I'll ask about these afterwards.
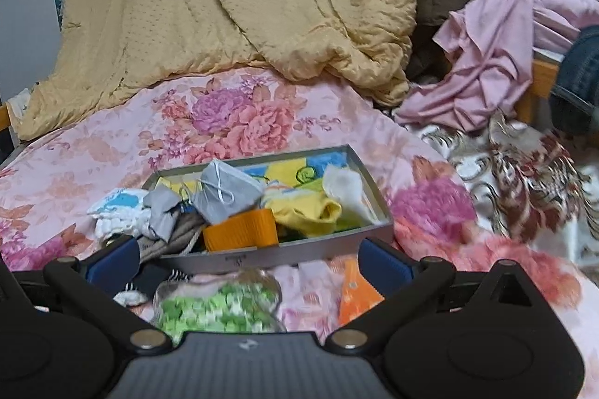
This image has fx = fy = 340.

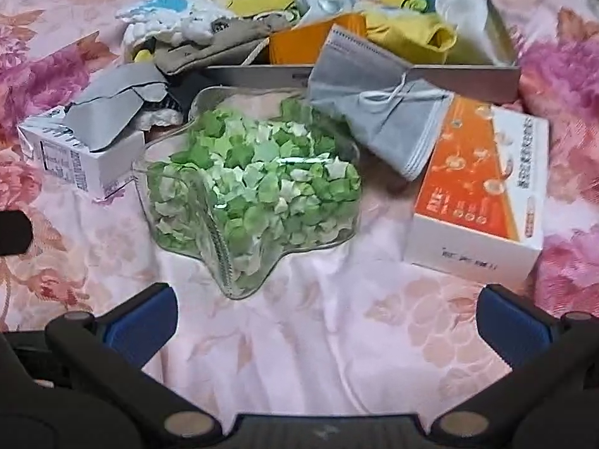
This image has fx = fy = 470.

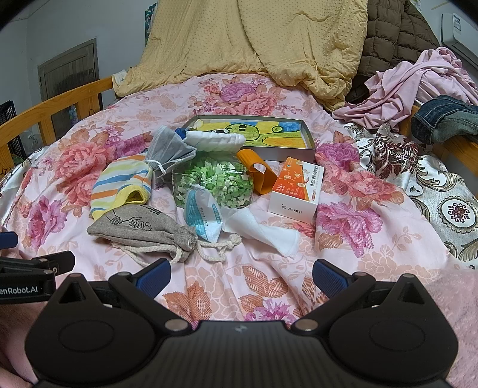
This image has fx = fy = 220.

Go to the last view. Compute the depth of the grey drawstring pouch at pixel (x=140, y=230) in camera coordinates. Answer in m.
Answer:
about 0.252 m
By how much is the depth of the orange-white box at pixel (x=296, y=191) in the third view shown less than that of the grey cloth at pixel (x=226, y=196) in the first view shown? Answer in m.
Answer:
0.065 m
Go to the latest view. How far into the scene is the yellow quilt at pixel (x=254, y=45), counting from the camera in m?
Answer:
about 0.807 m
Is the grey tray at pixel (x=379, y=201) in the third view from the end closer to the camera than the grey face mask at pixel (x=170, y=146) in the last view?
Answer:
no
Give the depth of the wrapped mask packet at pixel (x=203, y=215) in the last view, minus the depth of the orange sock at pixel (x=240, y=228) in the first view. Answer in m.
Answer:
-0.082 m
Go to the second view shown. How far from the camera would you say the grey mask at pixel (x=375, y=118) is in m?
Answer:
about 0.289 m
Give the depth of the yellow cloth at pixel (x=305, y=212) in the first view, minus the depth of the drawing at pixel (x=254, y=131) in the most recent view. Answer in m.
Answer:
-0.241 m
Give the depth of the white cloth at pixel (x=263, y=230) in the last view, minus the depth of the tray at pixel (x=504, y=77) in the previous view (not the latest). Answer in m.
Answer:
-0.091 m
